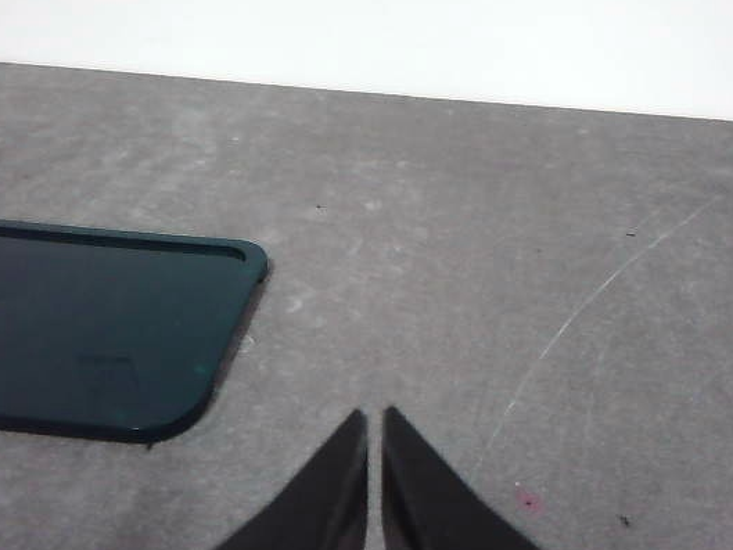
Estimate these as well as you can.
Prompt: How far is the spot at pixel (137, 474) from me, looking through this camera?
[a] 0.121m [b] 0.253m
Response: [b]

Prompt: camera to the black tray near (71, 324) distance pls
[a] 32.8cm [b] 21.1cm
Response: [a]

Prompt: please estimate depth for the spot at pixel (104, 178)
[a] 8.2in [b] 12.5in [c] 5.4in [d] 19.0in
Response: [d]

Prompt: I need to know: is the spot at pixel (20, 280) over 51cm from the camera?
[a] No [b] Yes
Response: [a]

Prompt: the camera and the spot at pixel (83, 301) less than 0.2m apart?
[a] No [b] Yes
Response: [a]

